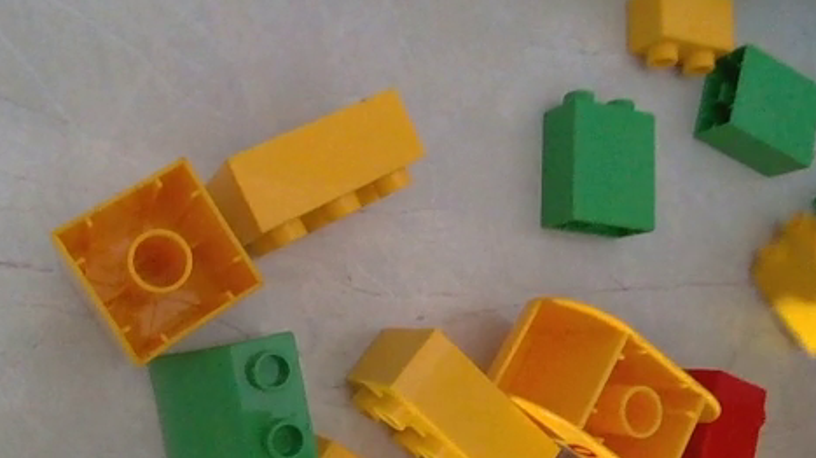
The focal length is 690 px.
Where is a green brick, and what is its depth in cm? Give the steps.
Pixel: (759, 107)
Edge pixels: (705, 82), (814, 140)
Apparent size = sqrt((814 - 705)^2 + (140 - 82)^2) = 123 px
Physical size: about 4.3 cm
Depth = focal length * physical size / apparent size = 690 * 4.3 / 123 = 24.1 cm
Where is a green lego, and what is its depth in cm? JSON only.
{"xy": [235, 413], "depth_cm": 15.5}
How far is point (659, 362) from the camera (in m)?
0.176
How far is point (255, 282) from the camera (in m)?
0.145
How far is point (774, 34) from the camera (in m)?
0.258
